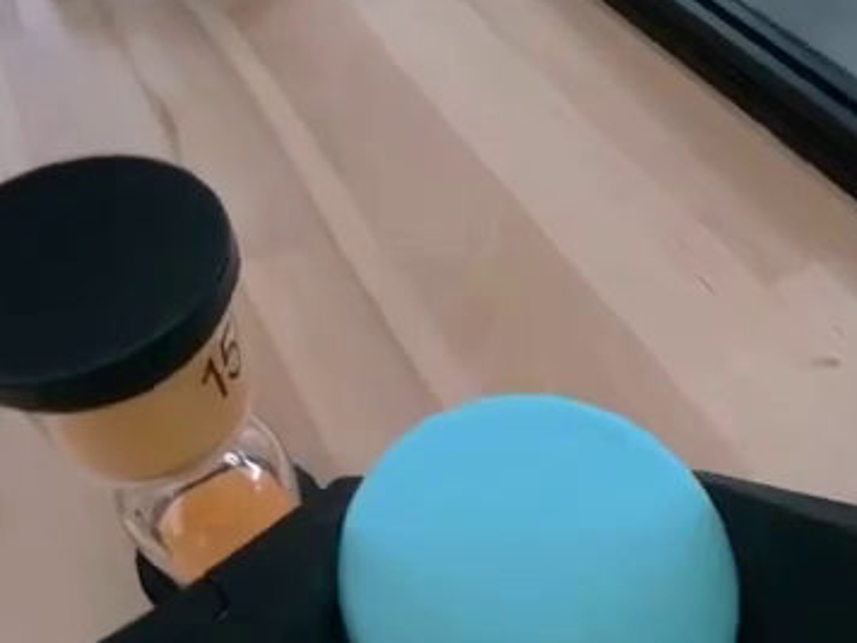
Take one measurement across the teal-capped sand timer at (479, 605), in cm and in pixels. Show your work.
Physical size ~ 4.2 cm
Opposite edges: (340, 605), (737, 605)
Size in the image = 737 - 340 = 397 px
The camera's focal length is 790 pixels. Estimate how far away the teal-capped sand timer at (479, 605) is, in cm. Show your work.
Depth = focal length * physical size / size in the image = 790 * 4.2 / 397 = 8.4 cm
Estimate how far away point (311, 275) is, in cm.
24.6
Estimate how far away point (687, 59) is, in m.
0.307
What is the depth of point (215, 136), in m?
0.289
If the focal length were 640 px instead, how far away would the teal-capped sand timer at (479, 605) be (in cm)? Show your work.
Depth = focal length * physical size / size in the image = 640 * 4.2 / 397 = 6.8 cm
